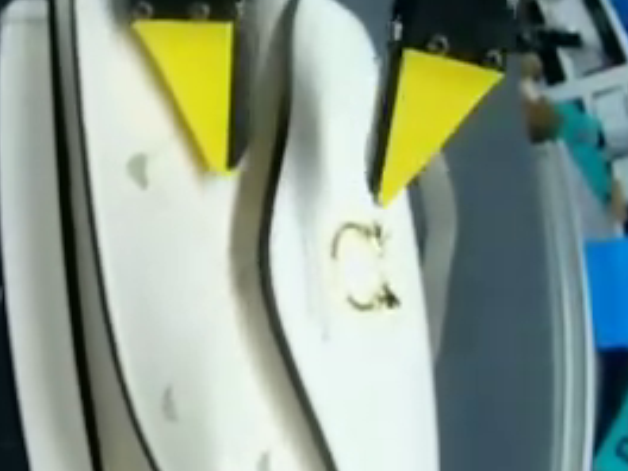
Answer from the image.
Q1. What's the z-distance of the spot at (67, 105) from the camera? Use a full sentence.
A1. The spot at (67, 105) lies at roughly 12.8 centimeters from the camera.

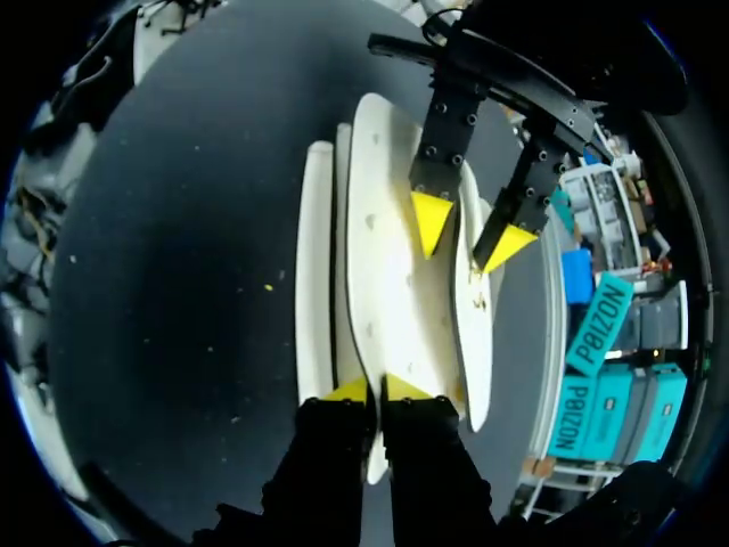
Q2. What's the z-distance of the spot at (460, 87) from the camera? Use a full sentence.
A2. The spot at (460, 87) lies at roughly 7.7 centimeters from the camera.

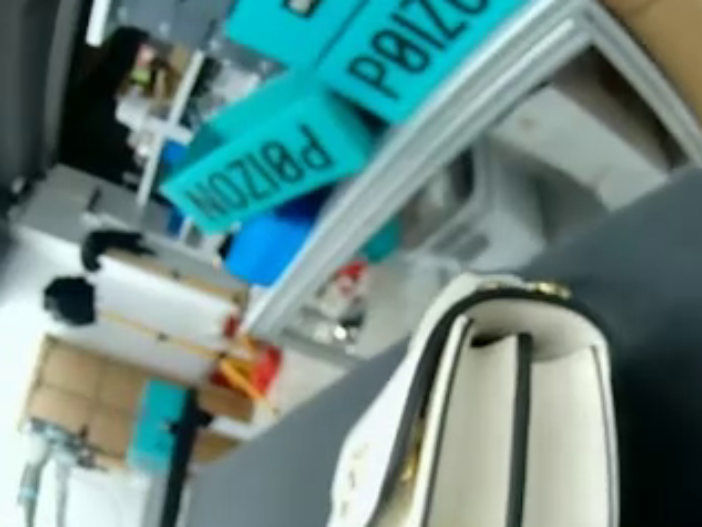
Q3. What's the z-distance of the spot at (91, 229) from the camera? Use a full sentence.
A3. The spot at (91, 229) lies at roughly 358.9 centimeters from the camera.

